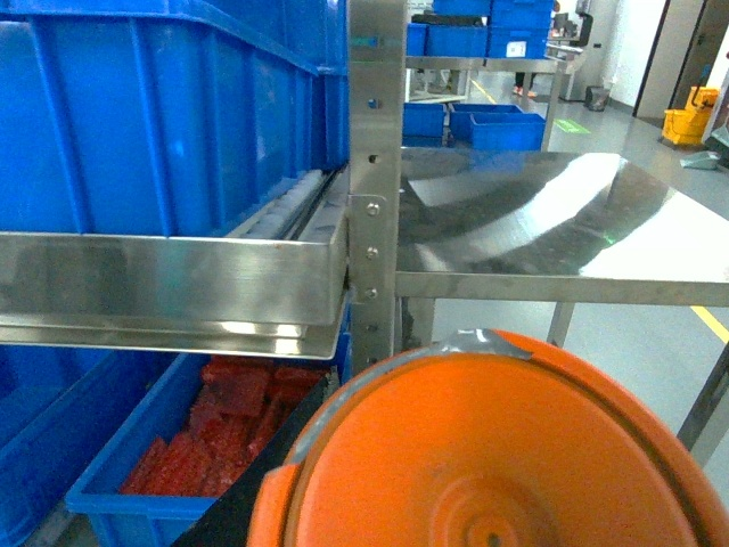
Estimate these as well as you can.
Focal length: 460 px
- Seen from the camera, which is farther off, the orange cap @ (490, 455) or the steel table @ (570, 228)?
- the steel table
- please estimate depth for point (296, 455)
Use centimetres.
- 10.7 cm
- Estimate the camera's range to point (267, 103). Use centimetres.
- 48.5 cm
